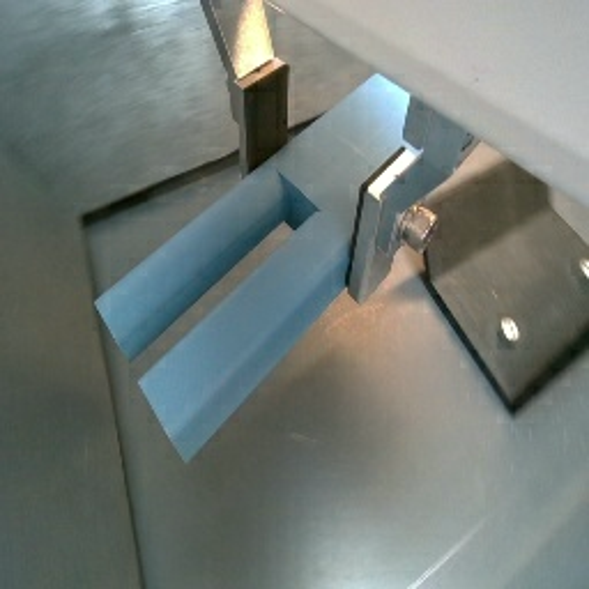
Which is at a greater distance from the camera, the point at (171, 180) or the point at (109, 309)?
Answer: The point at (171, 180) is farther.
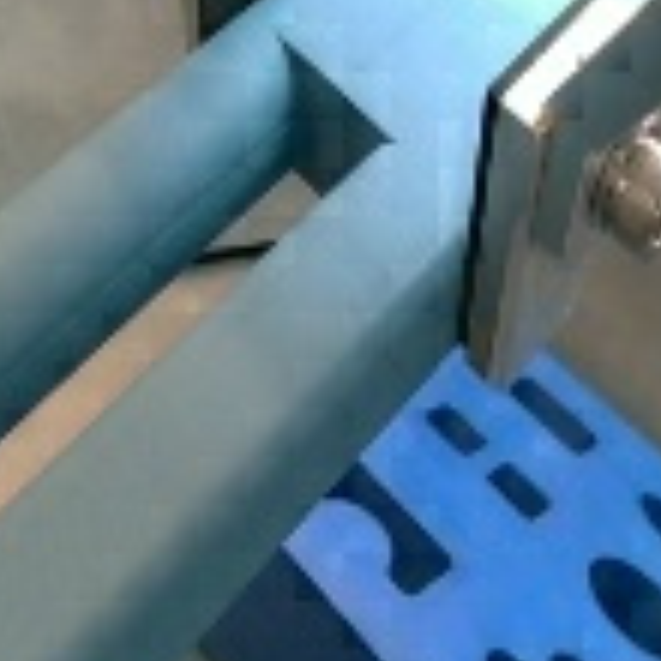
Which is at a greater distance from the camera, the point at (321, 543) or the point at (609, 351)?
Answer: The point at (609, 351) is farther.
